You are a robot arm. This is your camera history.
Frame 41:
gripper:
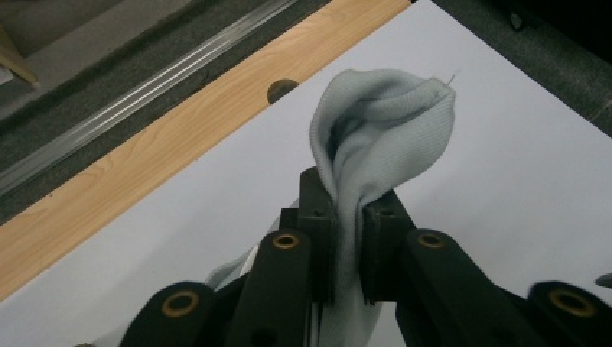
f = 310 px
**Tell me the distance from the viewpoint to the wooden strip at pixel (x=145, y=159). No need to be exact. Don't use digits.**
forty-one centimetres

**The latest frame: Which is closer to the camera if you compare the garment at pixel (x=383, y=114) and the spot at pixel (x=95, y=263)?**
the garment at pixel (x=383, y=114)

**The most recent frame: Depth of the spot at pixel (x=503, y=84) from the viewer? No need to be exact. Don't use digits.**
forty-one centimetres

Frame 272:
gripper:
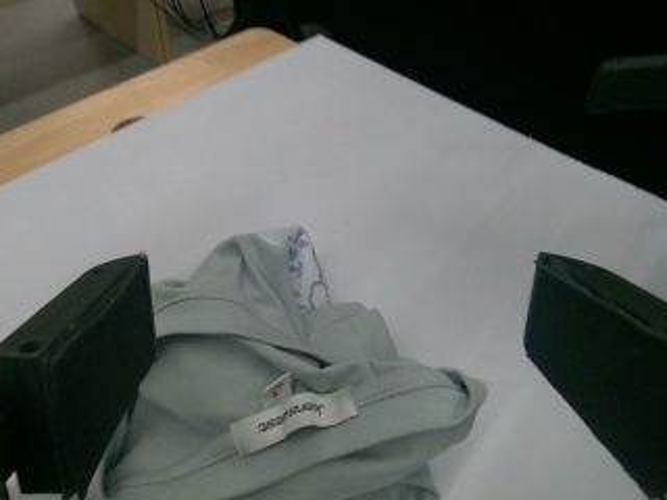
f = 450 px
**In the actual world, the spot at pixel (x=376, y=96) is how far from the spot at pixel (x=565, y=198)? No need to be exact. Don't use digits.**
twenty-one centimetres

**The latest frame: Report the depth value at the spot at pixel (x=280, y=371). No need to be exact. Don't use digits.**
nineteen centimetres

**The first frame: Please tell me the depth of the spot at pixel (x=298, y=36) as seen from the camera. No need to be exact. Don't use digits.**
forty-eight centimetres

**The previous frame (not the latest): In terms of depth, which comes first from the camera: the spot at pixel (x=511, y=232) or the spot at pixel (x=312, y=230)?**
the spot at pixel (x=312, y=230)

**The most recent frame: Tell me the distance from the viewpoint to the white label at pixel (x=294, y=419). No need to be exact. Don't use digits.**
eighteen centimetres

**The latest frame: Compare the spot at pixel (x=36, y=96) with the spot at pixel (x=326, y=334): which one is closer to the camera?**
the spot at pixel (x=326, y=334)

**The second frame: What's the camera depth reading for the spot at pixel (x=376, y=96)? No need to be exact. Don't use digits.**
forty-eight centimetres

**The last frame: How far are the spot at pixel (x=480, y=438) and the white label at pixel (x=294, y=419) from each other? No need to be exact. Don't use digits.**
thirteen centimetres

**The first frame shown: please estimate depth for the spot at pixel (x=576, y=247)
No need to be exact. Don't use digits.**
thirty-three centimetres

